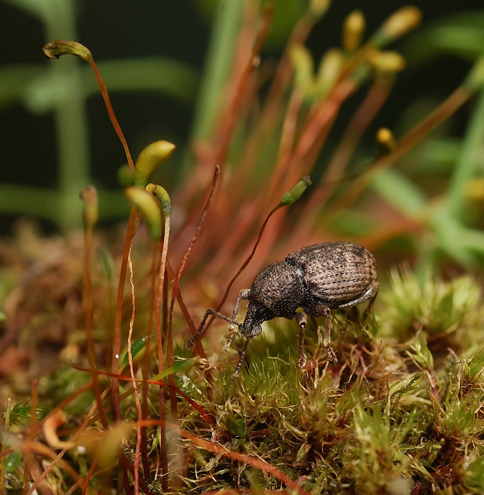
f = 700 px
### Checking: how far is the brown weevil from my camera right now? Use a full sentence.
The brown weevil is at a depth of 2.8 centimetres.

